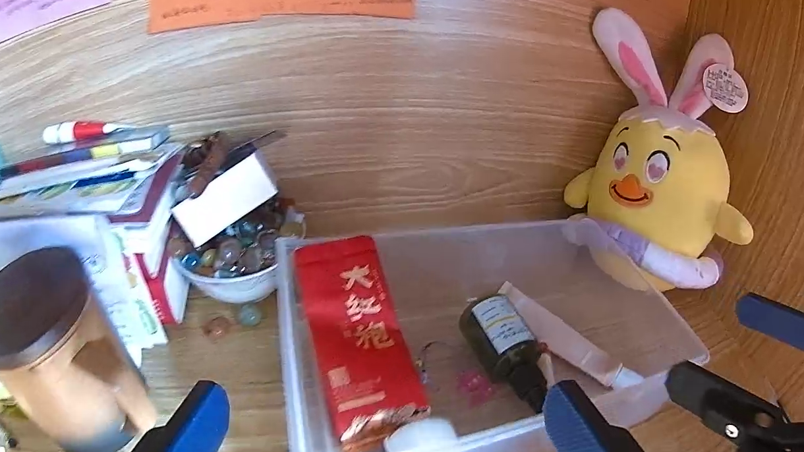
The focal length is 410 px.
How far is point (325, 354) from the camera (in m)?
0.233
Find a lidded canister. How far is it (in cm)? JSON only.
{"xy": [52, 348], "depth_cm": 14.2}
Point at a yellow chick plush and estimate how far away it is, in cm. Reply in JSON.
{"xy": [658, 196], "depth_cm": 28.7}
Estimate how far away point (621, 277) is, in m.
0.282
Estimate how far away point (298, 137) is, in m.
0.322
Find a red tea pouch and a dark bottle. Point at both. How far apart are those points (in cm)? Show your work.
Red tea pouch: pixel (362, 335), depth ≈ 24.5 cm
Dark bottle: pixel (503, 344), depth ≈ 24.8 cm
Gap in the image plane ≈ 9.0 cm
Depth gap = 24.8 - 24.5 = 0.3 cm
Distance = √(gap in the image plane² + depth gap²) = √(9.0² + 0.3²) = 9.0 cm
